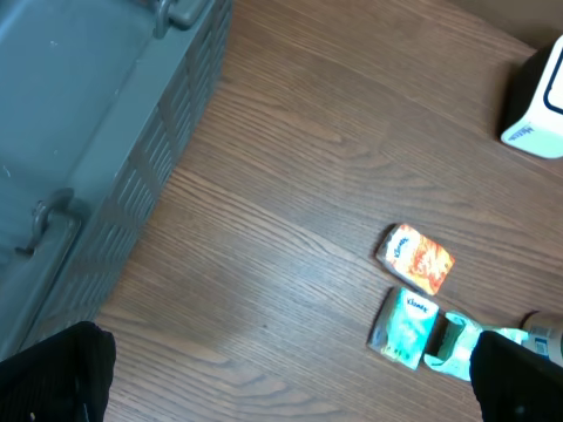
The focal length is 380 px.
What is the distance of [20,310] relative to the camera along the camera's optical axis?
0.545 feet

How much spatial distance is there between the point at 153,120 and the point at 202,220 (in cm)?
20.5

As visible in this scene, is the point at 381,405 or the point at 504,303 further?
the point at 504,303

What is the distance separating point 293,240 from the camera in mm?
433

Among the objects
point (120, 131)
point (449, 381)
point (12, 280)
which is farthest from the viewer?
point (449, 381)

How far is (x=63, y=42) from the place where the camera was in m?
0.407

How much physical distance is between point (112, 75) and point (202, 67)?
165 millimetres

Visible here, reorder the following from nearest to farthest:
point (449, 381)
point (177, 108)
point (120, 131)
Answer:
point (120, 131)
point (177, 108)
point (449, 381)

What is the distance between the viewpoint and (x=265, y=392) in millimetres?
403

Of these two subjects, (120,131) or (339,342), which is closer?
(120,131)

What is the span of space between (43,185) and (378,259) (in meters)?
0.364

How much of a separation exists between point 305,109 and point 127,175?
274mm

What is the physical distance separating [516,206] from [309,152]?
0.910ft

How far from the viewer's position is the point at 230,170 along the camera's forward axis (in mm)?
435

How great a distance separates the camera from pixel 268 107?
0.454 metres

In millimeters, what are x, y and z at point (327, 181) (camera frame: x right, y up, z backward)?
(55, 35, -449)

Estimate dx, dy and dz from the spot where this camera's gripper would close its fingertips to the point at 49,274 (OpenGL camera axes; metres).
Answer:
(-0.106, 0.005, -0.079)

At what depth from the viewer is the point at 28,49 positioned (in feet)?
1.313

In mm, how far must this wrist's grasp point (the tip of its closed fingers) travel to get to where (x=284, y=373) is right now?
343

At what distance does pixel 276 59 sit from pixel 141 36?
6.08 inches

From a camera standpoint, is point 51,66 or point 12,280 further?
point 51,66

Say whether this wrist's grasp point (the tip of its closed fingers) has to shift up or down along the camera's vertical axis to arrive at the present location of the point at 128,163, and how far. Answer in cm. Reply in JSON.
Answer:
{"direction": "up", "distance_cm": 6.1}

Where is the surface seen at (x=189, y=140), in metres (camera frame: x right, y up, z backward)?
(-0.101, 0.078, -0.423)

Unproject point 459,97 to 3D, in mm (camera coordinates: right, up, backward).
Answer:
(233, 148, -492)

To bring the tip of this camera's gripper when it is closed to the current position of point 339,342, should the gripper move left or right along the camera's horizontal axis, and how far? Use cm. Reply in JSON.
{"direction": "right", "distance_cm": 6.3}

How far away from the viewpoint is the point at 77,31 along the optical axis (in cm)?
41.1

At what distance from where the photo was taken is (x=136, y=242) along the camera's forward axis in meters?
0.407
